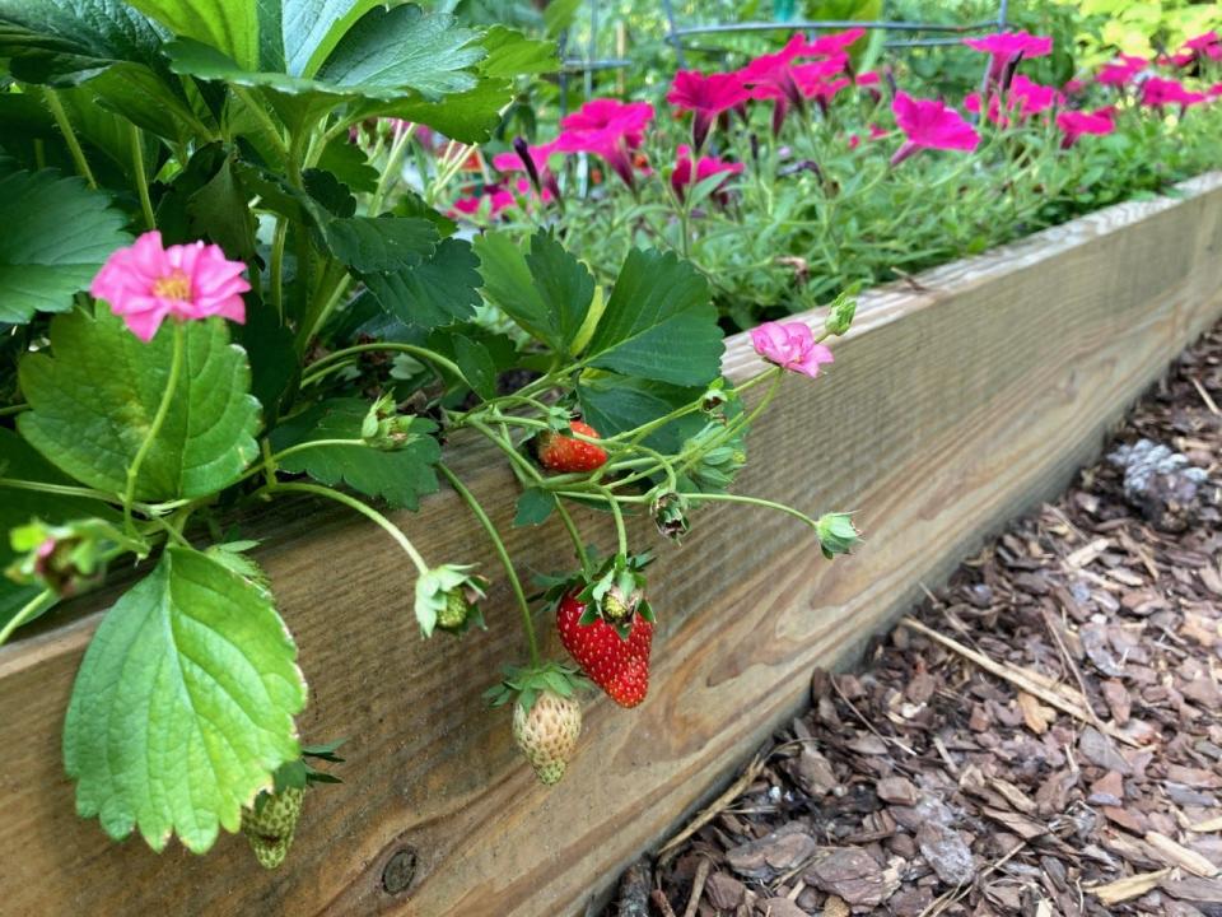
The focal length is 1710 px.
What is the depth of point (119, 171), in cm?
40.9
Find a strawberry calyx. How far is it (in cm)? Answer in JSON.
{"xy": [535, 683], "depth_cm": 41.0}
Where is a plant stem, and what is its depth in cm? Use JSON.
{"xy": [157, 422], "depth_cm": 30.4}
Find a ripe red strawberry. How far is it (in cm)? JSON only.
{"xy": [607, 651], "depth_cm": 42.1}
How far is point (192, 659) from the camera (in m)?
0.325
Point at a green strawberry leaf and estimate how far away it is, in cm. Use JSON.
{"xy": [183, 704], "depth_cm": 32.3}
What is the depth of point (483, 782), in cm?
45.2
